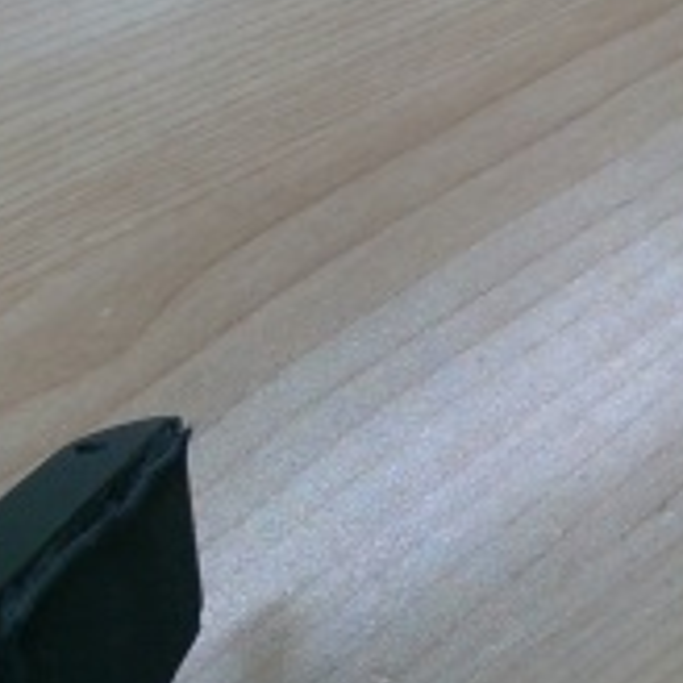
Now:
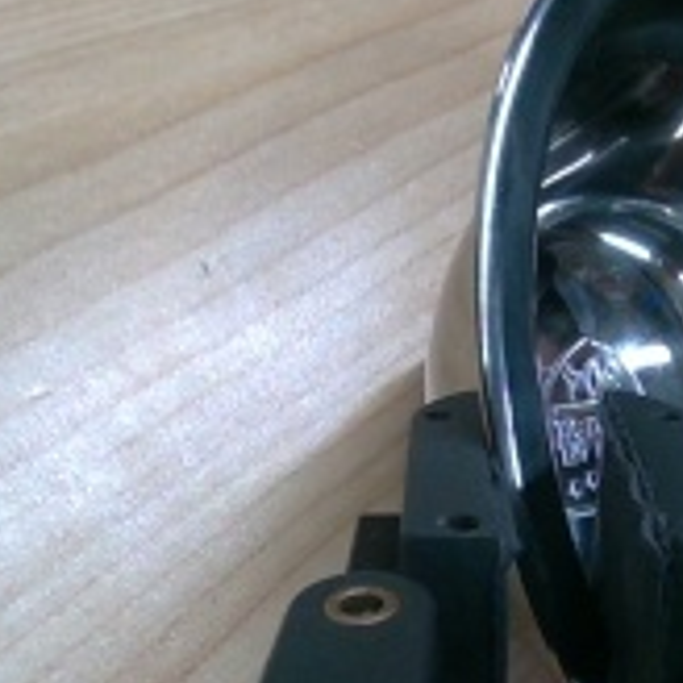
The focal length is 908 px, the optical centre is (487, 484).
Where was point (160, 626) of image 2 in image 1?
out of view
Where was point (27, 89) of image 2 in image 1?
out of view
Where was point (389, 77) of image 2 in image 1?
out of view
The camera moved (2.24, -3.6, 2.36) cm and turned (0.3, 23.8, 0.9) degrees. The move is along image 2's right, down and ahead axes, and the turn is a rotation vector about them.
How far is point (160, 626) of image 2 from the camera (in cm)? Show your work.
Match in image 1: out of view, so can't triangulate
Depth by eye ≈ 12.9 cm
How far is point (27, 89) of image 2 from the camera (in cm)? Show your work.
Match in image 1: out of view, so can't triangulate
Depth by eye ≈ 14.9 cm
